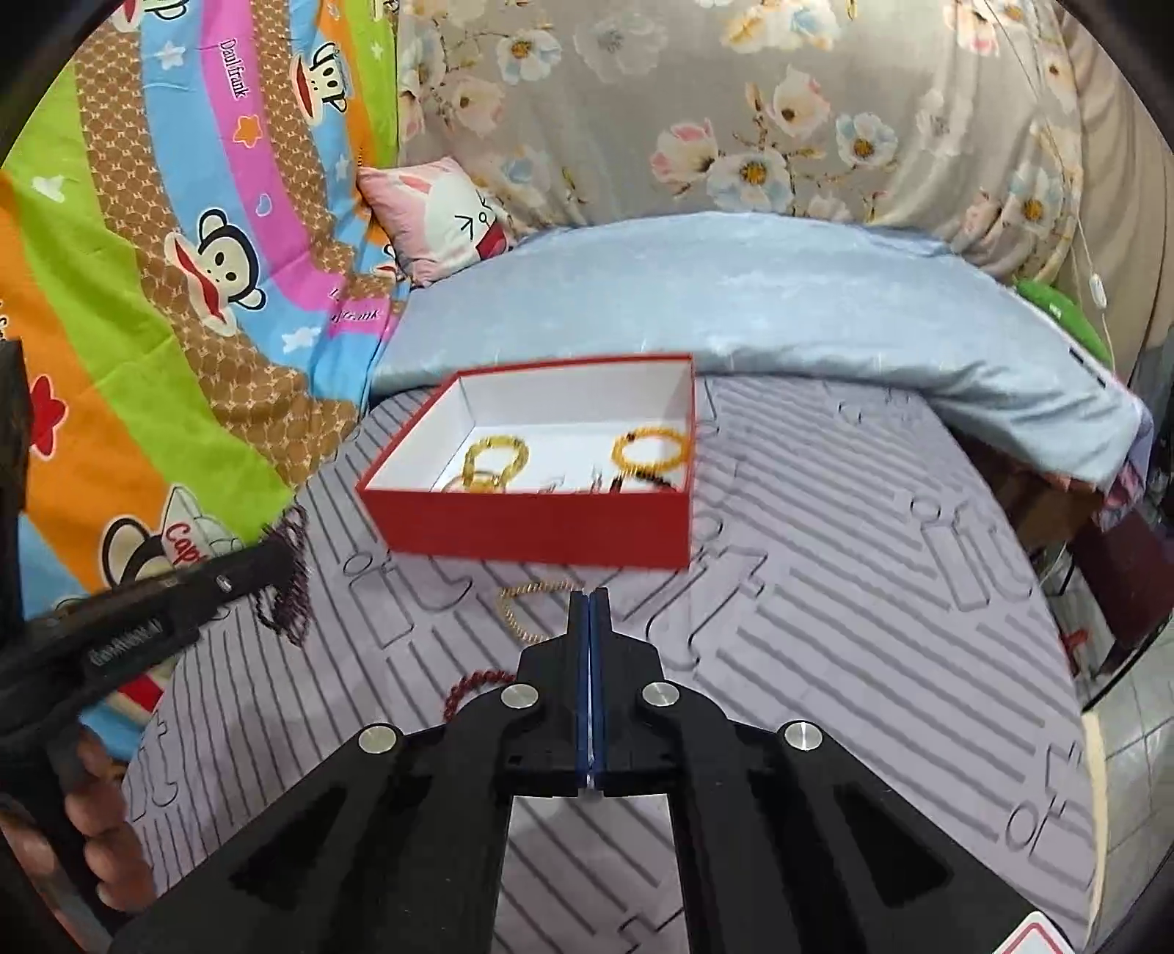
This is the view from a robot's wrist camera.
[request] How about the red box, does it exceed 4 inches across?
A) No B) Yes
[reply] B) Yes
[request] What depth does the camera see the red box at?
A) 16 inches B) 11 inches
[reply] B) 11 inches
[request] Length of the straight line joining the striped grey cover at (x=844, y=588) and the red box at (x=536, y=525)?
A) 11 inches B) 25 inches C) 17 inches D) 8 inches
[reply] D) 8 inches
